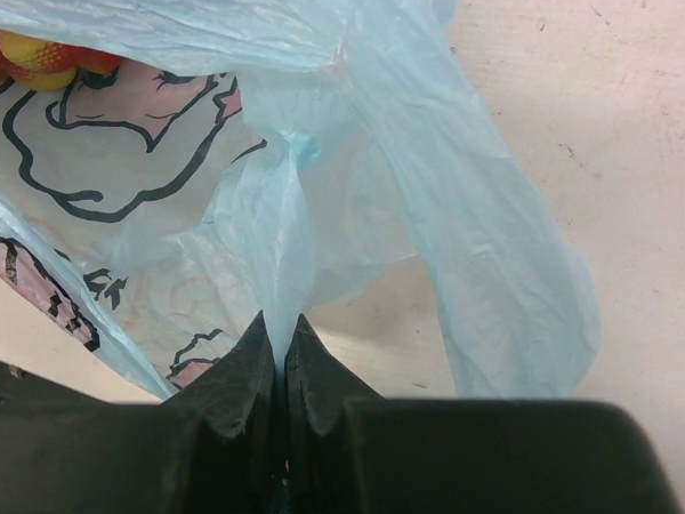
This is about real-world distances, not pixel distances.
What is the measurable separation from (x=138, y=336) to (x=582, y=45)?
239mm

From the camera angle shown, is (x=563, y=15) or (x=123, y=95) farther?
(x=123, y=95)

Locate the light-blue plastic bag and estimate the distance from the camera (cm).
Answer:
(151, 183), 25.0 cm

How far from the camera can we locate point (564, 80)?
0.222 metres

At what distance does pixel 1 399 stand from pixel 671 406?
329 mm

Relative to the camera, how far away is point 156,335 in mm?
233

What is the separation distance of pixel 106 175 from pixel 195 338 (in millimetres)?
104

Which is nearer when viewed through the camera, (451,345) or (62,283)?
(62,283)

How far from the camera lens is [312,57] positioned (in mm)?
154

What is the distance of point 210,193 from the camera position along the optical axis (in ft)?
0.790

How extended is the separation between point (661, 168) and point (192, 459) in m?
0.231

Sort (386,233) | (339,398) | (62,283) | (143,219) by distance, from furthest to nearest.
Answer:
(143,219) > (386,233) > (62,283) > (339,398)

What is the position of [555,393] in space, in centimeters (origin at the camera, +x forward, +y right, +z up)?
(20.1, 8.2, -5.3)

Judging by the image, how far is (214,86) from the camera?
248 millimetres

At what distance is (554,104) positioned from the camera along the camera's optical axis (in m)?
0.221

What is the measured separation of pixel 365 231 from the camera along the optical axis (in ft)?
0.679

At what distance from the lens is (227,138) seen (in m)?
0.244

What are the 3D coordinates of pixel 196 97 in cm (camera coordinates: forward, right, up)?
(25.0, -7.5, 8.2)
